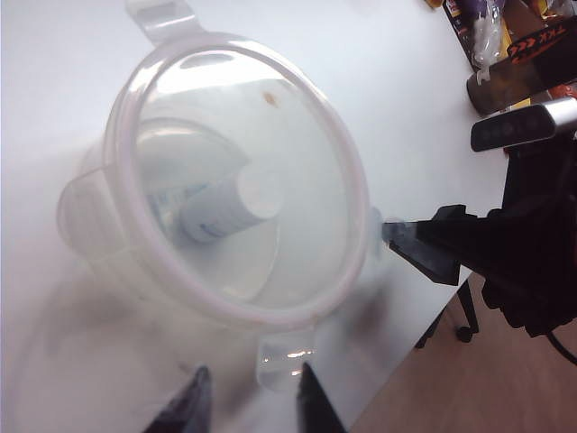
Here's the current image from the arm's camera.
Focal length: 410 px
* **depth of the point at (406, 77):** 52.6 centimetres
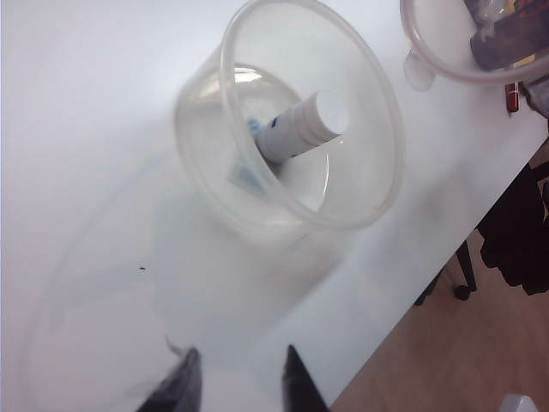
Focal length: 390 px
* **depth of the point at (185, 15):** 27.8 centimetres
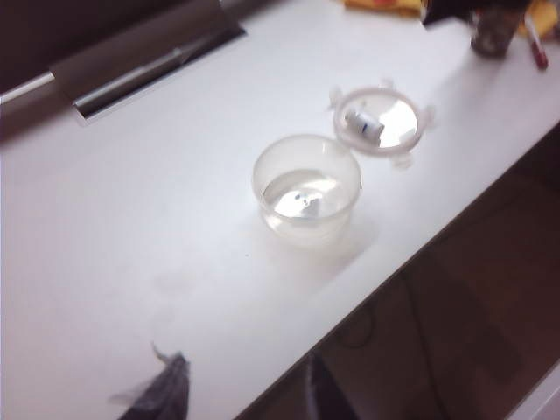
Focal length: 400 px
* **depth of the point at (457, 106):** 72.4 centimetres
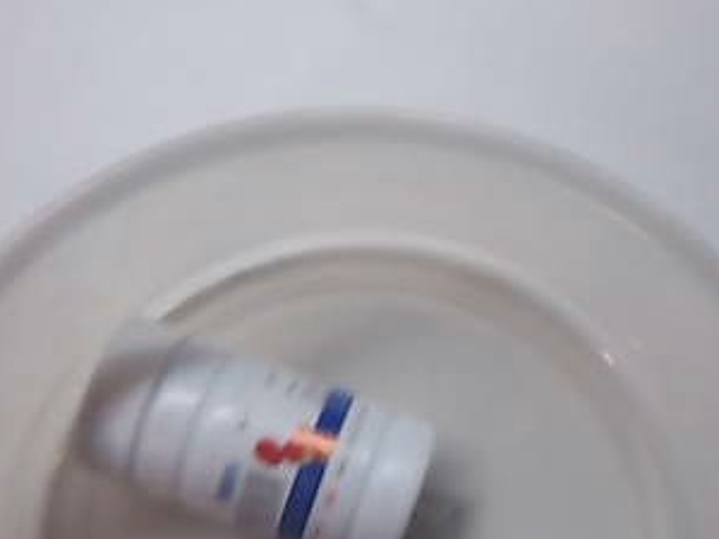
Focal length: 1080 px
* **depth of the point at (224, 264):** 23.5 centimetres
